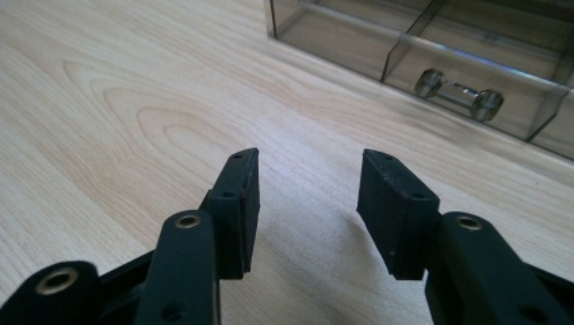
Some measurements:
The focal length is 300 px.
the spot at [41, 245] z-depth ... 113 mm
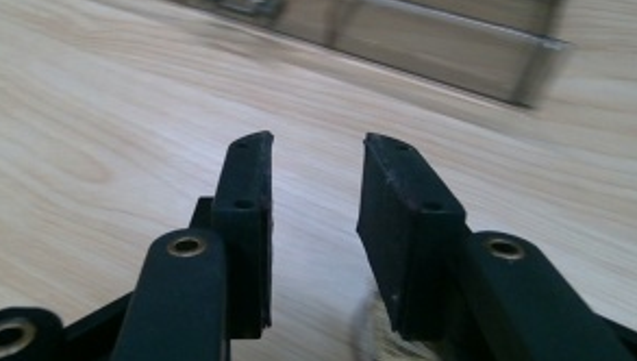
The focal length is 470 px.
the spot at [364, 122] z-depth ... 169 mm
